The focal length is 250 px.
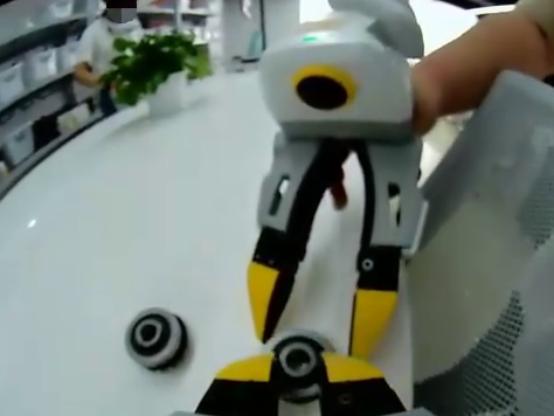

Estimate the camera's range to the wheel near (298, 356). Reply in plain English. That's 4.6 in.
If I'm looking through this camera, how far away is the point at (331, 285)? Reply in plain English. It's 6.8 in away.
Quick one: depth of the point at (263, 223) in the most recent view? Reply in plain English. I'd say 5.8 in.
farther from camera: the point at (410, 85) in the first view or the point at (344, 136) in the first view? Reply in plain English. The point at (344, 136) in the first view is deeper.
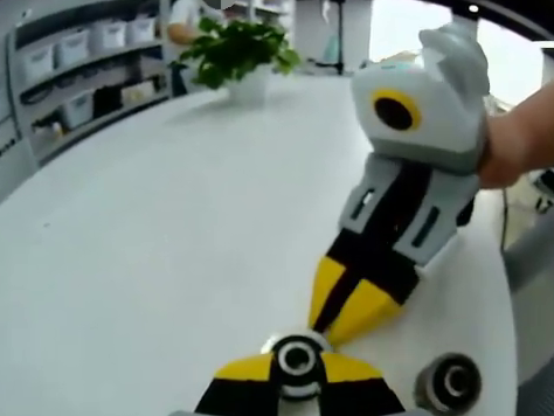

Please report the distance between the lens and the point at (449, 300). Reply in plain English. That's 5.8 in.
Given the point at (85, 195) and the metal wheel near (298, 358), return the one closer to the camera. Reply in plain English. The metal wheel near (298, 358), it seems.
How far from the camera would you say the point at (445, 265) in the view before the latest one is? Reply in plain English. I'd say 39.7 in.
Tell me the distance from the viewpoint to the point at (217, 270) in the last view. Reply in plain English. Somewhere near 7.5 in.
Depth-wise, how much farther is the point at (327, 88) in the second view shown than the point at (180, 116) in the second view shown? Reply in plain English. The point at (327, 88) in the second view shown is 11.9 in farther back.
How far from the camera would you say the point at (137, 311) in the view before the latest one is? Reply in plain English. The camera is 6.3 in from the point at (137, 311) in the view before the latest one.
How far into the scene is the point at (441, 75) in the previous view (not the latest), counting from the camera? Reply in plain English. Maybe 6.1 in.
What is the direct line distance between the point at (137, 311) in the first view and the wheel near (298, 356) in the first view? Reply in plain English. ~5.1 in
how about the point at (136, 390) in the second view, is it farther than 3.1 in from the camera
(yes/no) Yes
